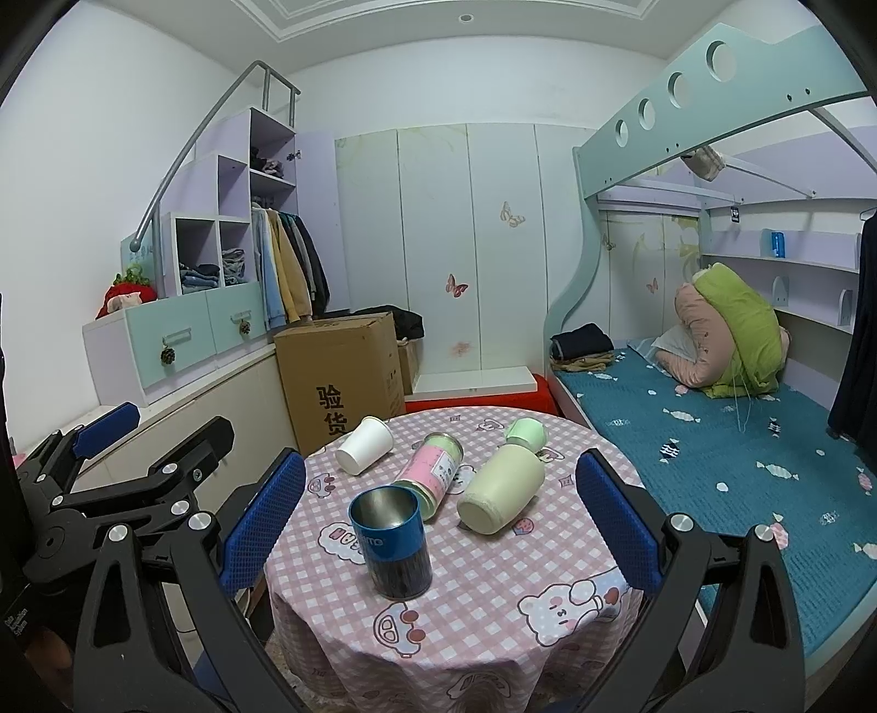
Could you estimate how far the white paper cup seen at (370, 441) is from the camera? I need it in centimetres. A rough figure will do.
Close to 53 cm.

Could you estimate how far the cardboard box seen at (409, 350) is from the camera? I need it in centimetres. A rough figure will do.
Close to 171 cm.

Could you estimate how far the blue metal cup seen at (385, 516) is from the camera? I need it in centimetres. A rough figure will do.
Close to 28 cm.

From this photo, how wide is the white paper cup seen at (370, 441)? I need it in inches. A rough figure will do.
About 2 in.

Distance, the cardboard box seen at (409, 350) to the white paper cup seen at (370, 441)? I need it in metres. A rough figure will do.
Looks like 1.19 m.

